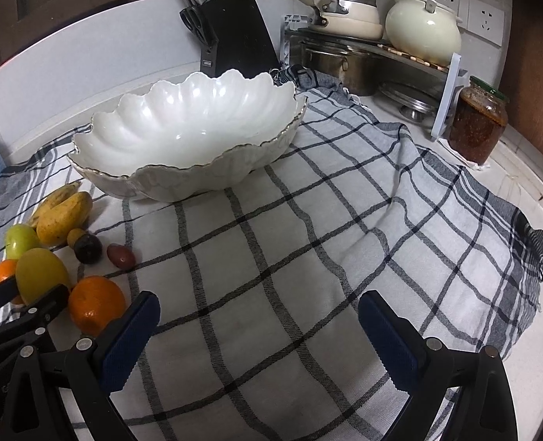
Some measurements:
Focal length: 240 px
Input: So how far away from us is the empty white scalloped bowl near [192, 136] in this picture?
(A) 30.8cm
(B) 21.6cm
Output: A
Input: Between the spot at [195, 232] and the knife block near [234, 31], what's the distance?
(A) 14.5cm
(B) 39.1cm
(C) 64.3cm
(D) 23.8cm
Output: B
Input: How much distance separates the camera from the knife block near [234, 31]?
(A) 34.6cm
(B) 67.0cm
Output: A
Input: Check whether the distance from the camera to the pot rack near [406, 56] exceeds 47cm.
(A) Yes
(B) No
Output: B
Input: What distance is the cloth near [294, 266] from the camera at?
(A) 26.4cm
(B) 18.4cm
Output: B
Input: Which is farther away in this picture, the spot at [195, 232] or the spot at [207, 324]?
(A) the spot at [195, 232]
(B) the spot at [207, 324]
Output: A
